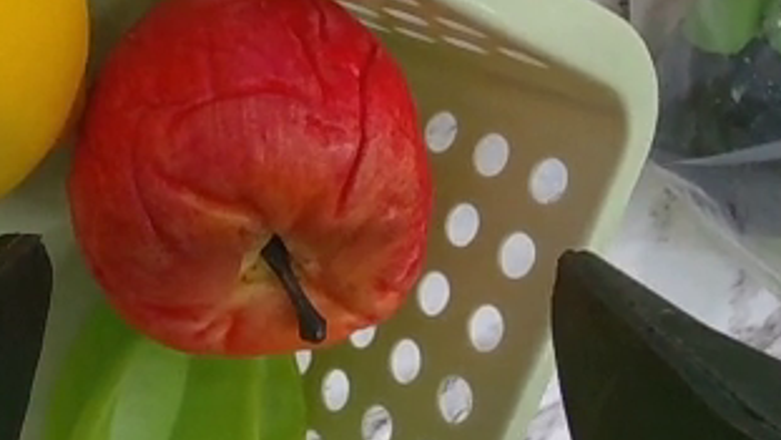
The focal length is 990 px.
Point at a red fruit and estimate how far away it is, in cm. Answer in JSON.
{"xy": [252, 177], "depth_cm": 15.1}
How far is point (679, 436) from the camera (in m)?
0.09
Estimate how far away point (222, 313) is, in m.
0.17
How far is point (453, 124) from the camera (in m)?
0.20
